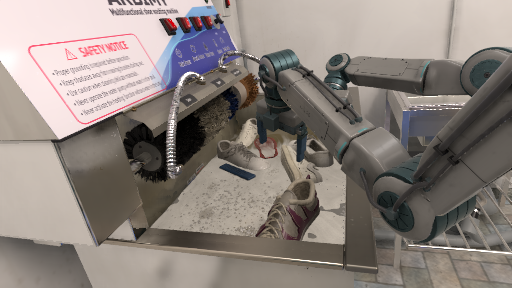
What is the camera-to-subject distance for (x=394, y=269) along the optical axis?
141.2 centimetres

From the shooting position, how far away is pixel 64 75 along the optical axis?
39.5 centimetres

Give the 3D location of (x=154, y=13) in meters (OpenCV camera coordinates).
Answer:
(-0.211, -0.272, 0.627)

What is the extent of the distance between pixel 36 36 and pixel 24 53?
3.5 centimetres

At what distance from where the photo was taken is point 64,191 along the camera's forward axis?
39.9cm

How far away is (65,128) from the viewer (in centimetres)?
36.9

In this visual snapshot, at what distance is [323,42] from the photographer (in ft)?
5.601

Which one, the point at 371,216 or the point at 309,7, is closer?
the point at 371,216

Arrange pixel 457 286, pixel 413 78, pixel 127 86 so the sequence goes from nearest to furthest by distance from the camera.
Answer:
pixel 127 86 < pixel 413 78 < pixel 457 286

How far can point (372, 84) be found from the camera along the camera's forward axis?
2.552 ft

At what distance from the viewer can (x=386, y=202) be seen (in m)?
0.398

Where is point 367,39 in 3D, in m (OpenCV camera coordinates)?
(0.607, -0.569, 1.640)

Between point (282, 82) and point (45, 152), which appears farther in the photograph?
point (282, 82)

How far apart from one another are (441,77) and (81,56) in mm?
672

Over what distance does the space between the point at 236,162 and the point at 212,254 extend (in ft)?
2.155

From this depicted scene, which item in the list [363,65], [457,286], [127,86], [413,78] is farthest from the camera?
[457,286]

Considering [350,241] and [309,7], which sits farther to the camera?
[309,7]

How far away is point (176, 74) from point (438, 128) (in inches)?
38.98

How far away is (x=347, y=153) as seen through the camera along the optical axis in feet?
1.520

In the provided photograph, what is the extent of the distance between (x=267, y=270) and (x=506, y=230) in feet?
5.459

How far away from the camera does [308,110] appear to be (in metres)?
0.535

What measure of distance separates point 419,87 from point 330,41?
1119 mm

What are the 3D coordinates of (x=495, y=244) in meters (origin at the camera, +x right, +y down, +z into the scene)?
(1.147, 0.481, 1.442)
